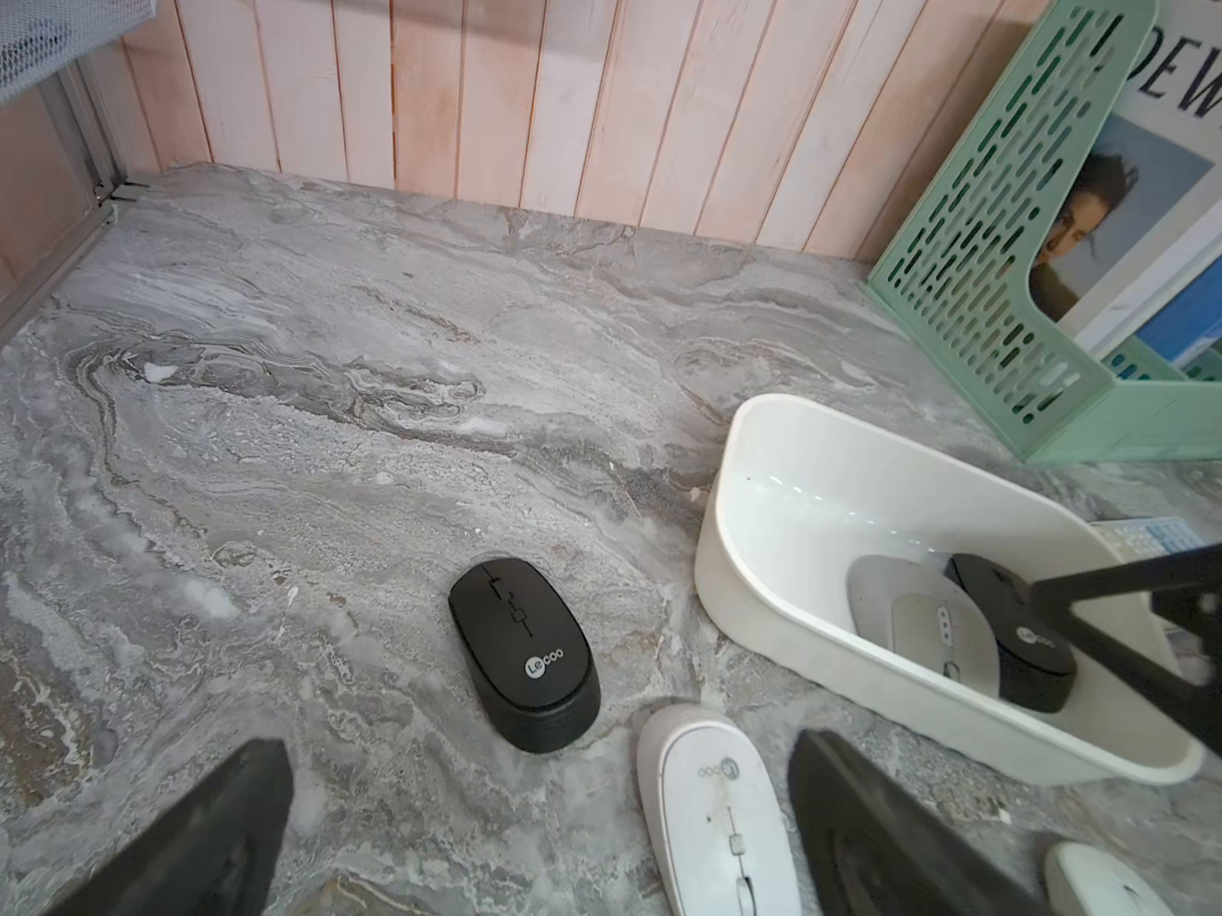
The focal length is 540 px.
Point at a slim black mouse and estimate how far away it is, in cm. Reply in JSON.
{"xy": [518, 629], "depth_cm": 26.2}
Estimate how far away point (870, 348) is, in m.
0.524
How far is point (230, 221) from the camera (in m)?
0.486
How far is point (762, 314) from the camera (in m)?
0.532
